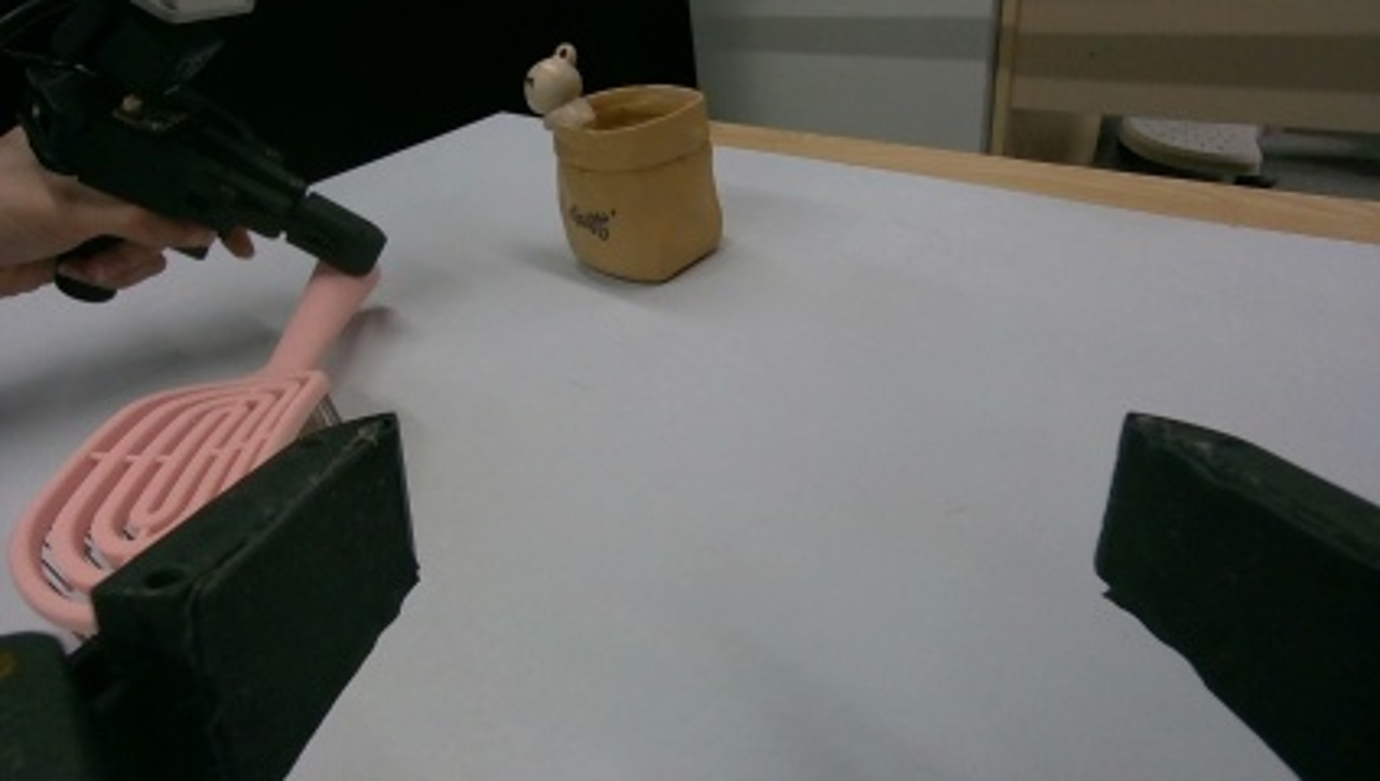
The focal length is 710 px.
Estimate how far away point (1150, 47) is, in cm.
116.1
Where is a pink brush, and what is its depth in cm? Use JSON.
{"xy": [193, 434], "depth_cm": 24.0}
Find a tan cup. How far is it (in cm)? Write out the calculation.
Position in the image: (639, 193)
Edge pixels: (562, 195), (710, 175)
Size in pixels = sqrt((710 - 562)^2 + (195 - 175)^2) = 149 px
Real size ≈ 7.2 cm
Depth = focal length * real size / size in pixels = 710 * 7.2 / 149 = 34.3 cm
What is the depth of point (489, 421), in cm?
27.9
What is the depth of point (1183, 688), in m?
0.155
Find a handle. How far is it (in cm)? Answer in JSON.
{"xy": [336, 291], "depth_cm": 33.5}
